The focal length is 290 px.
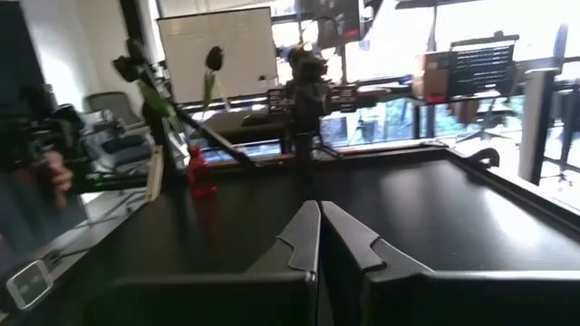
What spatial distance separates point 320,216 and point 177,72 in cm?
363.4

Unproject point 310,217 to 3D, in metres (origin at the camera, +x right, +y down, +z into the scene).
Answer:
(0.004, 0.016, 0.087)

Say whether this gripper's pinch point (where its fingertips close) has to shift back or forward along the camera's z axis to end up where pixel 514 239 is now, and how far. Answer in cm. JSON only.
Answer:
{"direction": "forward", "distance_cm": 28.9}

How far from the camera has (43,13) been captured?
277.3 cm

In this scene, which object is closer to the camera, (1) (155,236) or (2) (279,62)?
(1) (155,236)

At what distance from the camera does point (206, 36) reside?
10.501 ft

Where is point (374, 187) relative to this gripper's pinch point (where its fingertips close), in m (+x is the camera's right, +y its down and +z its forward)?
(0.155, 0.033, 0.510)

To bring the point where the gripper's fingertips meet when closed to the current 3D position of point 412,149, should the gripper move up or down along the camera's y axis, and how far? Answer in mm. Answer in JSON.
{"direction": "up", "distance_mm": 54}

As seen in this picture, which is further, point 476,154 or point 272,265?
point 476,154

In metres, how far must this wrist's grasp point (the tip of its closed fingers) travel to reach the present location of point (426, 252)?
0.34

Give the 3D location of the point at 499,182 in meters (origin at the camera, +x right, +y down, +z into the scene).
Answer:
(0.397, 0.038, 0.568)

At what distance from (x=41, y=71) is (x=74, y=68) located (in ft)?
3.34

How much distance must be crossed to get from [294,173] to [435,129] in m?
3.17

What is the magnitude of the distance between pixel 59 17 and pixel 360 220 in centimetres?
384.1

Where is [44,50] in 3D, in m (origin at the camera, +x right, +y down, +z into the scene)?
(-2.380, -1.071, 2.762)

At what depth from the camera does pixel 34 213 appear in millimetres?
2217

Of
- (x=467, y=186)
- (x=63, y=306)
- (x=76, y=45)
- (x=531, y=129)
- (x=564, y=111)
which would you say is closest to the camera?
(x=63, y=306)

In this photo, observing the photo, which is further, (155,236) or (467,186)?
(467,186)

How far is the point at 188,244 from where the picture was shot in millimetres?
478

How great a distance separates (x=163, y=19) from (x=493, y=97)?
328.9cm

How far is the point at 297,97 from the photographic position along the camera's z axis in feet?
1.85

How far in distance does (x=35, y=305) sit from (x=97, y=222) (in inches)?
107.62

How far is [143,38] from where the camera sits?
67.9 centimetres

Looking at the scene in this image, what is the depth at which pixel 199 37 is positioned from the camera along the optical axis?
320.4 centimetres

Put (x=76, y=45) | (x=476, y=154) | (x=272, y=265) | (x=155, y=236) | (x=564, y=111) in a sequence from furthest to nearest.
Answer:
(x=76, y=45)
(x=564, y=111)
(x=476, y=154)
(x=155, y=236)
(x=272, y=265)

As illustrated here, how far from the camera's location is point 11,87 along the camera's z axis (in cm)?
202.0

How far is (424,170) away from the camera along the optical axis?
68.3cm
